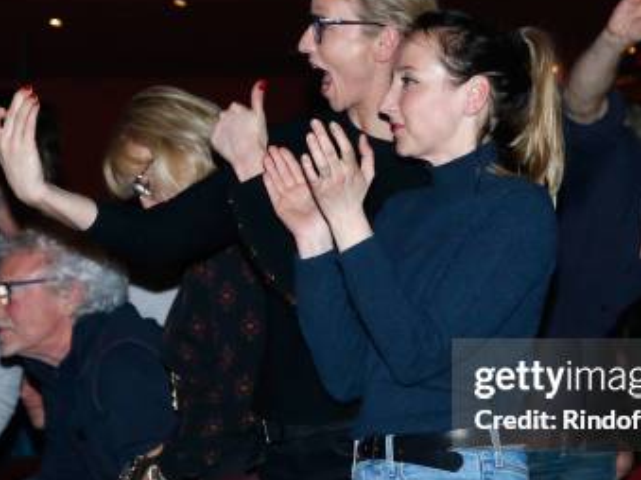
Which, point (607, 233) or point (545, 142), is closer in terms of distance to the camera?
point (545, 142)

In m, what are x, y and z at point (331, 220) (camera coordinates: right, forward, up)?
(0.02, 2.23, 0.03)

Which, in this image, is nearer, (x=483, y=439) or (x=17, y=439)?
(x=483, y=439)

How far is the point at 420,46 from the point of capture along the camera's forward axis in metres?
2.34

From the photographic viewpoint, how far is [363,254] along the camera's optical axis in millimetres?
2183

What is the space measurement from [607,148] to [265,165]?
59.2 inches

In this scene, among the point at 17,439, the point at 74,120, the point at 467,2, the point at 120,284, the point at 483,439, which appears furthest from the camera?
the point at 74,120

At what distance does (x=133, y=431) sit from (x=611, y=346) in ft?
3.08

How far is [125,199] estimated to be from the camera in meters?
3.14

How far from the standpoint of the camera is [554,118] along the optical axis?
2.40 meters

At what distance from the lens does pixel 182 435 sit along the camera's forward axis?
271 centimetres

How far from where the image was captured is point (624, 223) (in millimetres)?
3601

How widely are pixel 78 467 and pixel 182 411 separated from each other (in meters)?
0.70

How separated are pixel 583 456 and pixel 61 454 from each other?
110cm

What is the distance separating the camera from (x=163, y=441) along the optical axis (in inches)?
117

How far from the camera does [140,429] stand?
3.01m

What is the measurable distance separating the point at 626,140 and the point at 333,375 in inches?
62.8

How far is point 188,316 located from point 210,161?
426 mm

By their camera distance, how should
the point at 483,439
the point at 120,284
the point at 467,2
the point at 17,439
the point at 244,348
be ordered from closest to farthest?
the point at 483,439 → the point at 244,348 → the point at 120,284 → the point at 17,439 → the point at 467,2

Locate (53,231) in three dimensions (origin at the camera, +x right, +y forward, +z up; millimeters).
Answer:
(-571, 3419, 18)

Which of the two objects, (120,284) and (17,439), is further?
(17,439)

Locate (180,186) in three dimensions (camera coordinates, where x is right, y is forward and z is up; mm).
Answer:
(-266, 3040, 103)

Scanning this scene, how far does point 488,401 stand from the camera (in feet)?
7.35
